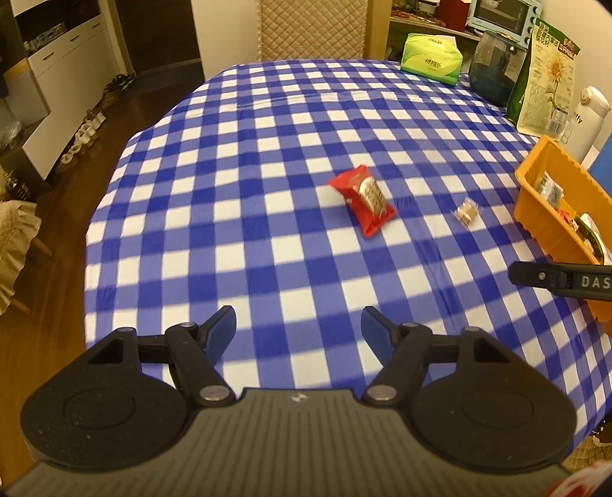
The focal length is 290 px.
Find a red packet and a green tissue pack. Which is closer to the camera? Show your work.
Red packet: at (358, 187), depth ≈ 26.9 cm
Green tissue pack: at (434, 57), depth ≈ 47.3 cm
Comparison: 26.9 < 47.3
Answer: red packet
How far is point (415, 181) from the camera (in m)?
0.324
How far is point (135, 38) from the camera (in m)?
2.028
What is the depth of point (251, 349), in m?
0.220
